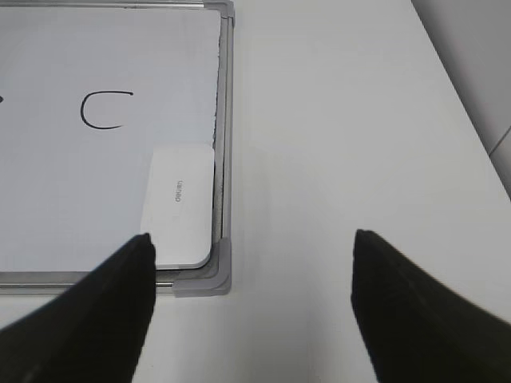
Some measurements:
the depth at the eraser? Roughly is fine.
35 cm
Determine the physical width of the eraser. Roughly is fine.
6 cm
